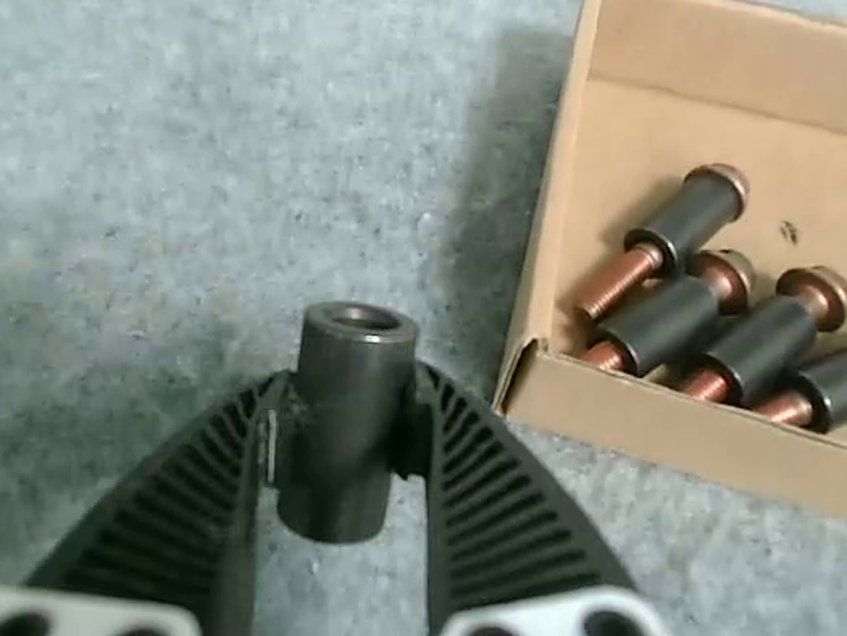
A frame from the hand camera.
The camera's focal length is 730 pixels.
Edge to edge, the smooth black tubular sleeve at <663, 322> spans 17 millimetres.
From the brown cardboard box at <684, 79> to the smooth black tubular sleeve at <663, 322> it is 118 millimetres.
